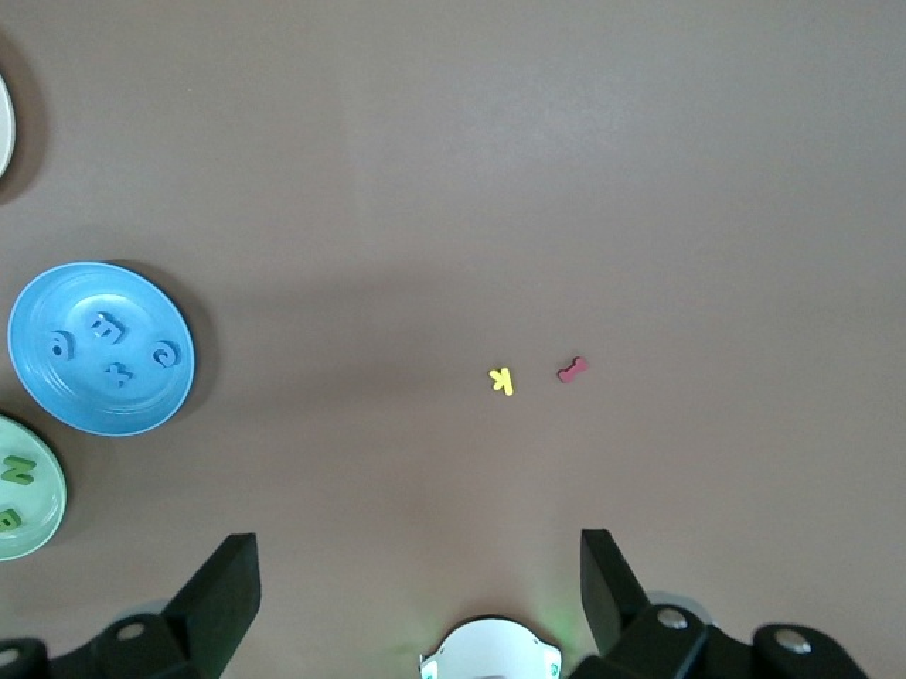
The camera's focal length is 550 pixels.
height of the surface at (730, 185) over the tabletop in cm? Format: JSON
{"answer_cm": 0.0}
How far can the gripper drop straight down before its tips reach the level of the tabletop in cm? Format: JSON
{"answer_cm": 45.7}
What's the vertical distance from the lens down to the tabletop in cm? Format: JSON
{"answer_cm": 59.9}
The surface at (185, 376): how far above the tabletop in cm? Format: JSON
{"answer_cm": 2.2}
